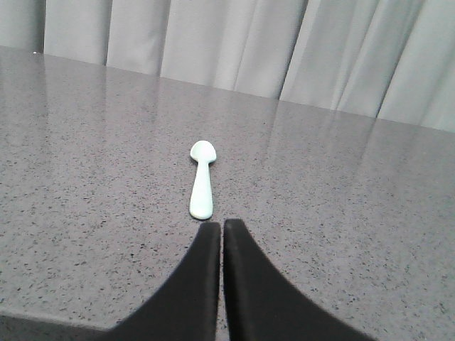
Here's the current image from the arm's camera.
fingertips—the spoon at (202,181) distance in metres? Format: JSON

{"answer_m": 0.245}

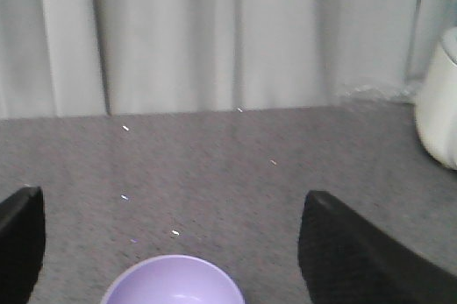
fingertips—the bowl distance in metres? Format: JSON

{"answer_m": 0.369}

